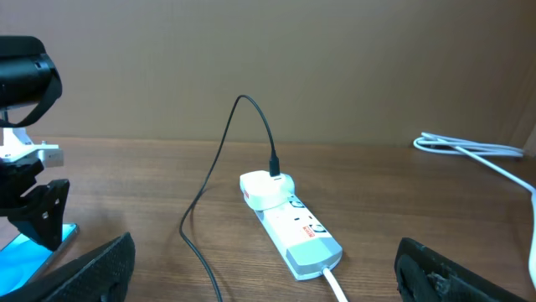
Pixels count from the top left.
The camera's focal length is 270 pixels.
The approach depth from the fingertips to the phone is about 6.5 in.
The approach depth from the fingertips to the white adaptor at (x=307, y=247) is about 6.6 in.
In the camera picture, the jaws need to travel toward the phone by going down.
